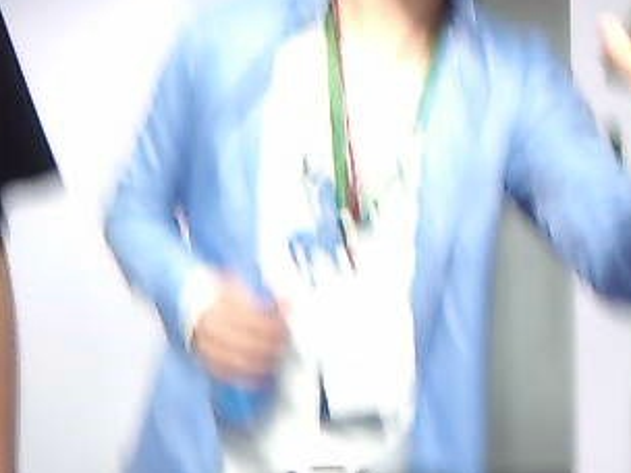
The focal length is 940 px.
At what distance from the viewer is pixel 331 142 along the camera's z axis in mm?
880

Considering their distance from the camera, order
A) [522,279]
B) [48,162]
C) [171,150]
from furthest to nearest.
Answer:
[522,279] → [171,150] → [48,162]

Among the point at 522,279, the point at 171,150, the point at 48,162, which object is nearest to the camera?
the point at 48,162

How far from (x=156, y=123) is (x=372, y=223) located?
24.9 cm

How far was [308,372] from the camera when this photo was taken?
87.9cm

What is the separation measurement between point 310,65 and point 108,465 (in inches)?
92.93

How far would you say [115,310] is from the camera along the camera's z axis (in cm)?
295.6

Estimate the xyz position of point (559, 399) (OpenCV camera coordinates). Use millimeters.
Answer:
(887, 593, 3436)

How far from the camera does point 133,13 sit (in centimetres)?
295.3

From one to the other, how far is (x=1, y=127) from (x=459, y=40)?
0.439 metres

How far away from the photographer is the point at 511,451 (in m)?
3.550

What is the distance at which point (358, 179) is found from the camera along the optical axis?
2.887ft

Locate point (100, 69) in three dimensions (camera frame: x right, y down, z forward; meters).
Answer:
(-0.671, -0.522, 2.954)

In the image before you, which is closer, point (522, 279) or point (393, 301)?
point (393, 301)

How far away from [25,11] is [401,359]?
94.81 inches

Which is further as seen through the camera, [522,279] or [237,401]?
[522,279]

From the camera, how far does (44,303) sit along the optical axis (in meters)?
2.942

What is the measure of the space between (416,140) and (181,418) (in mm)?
345

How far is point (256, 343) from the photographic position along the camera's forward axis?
75.5cm

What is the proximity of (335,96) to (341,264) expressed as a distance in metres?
0.157

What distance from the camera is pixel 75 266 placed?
116.01 inches

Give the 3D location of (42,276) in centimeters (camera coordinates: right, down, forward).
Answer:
(-85.2, 12.7, 294.0)

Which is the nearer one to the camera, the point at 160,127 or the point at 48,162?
the point at 48,162
